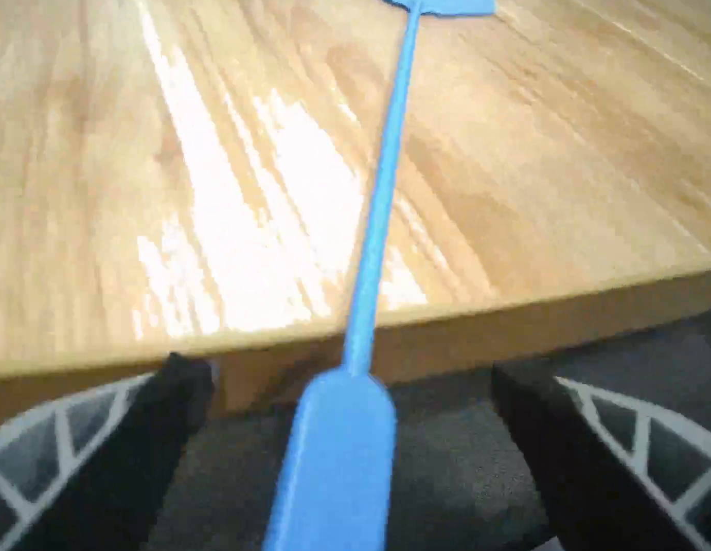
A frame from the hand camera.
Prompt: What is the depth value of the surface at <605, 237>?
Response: 17cm

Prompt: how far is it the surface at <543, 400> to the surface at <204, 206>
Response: 11cm

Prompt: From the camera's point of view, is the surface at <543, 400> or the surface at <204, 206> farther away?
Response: The surface at <204, 206>

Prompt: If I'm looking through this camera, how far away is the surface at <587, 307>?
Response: 16cm

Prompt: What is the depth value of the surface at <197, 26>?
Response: 23cm

